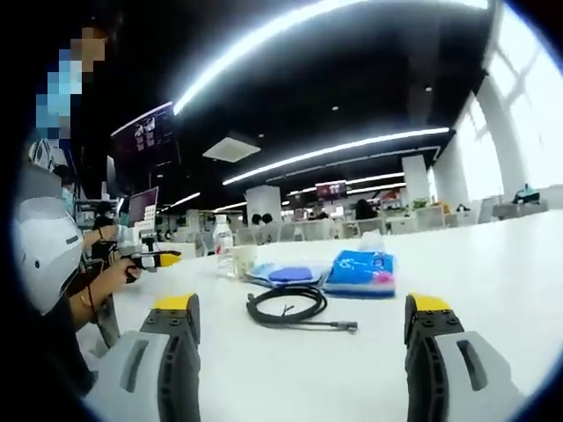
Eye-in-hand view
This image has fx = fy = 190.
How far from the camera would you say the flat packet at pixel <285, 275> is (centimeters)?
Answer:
about 43.7 centimeters
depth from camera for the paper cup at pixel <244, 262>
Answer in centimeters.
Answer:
about 49.5 centimeters
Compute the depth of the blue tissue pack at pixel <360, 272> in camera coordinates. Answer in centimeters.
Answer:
about 30.4 centimeters
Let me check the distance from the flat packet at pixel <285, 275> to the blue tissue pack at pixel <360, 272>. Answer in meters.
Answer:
about 0.199 meters
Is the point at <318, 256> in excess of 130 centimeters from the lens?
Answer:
no
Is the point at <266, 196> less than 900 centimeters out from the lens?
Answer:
yes
